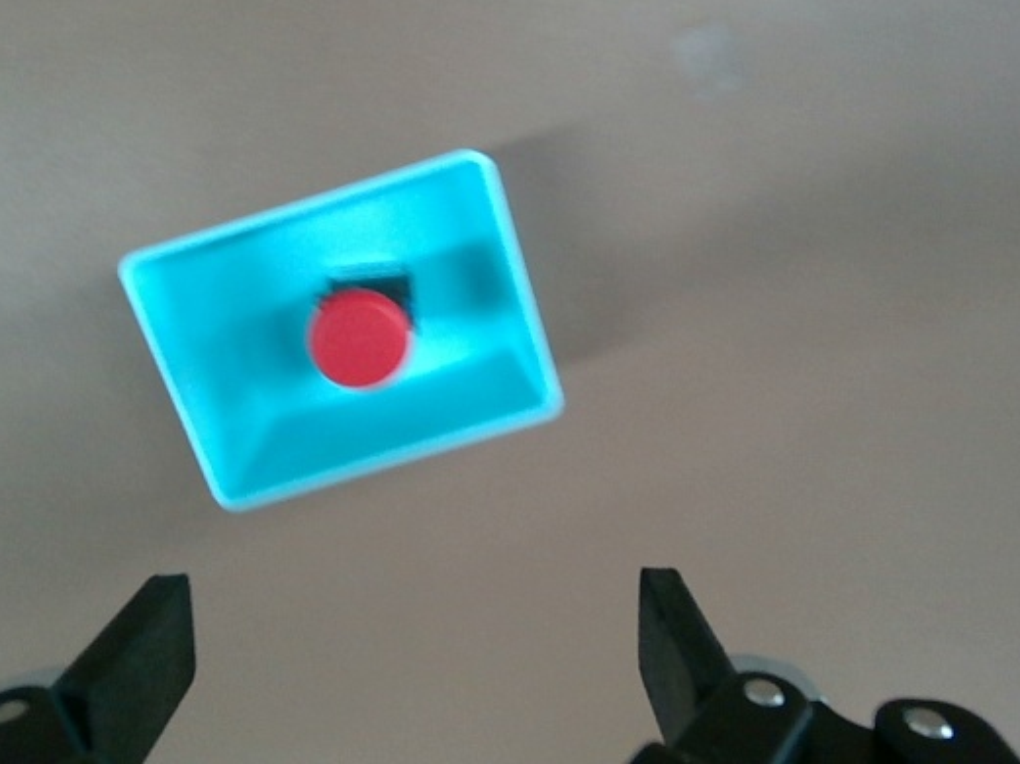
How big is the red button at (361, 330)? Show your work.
Physical span ≈ 3.7 cm
Opposite edges: (336, 382), (380, 294)
Span in pixels = √((380 - 336)² + (382 - 294)²) = 98 px
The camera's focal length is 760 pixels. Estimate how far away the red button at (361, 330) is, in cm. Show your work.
Depth = focal length · physical span / span in pixels = 760 · 3.7 / 98 = 28.7 cm
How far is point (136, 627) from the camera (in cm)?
12.7
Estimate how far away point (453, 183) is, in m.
0.35
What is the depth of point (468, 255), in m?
0.36
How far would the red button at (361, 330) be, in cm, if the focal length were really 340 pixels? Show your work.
Depth = focal length · physical span / span in pixels = 340 · 3.7 / 98 = 12.8 cm
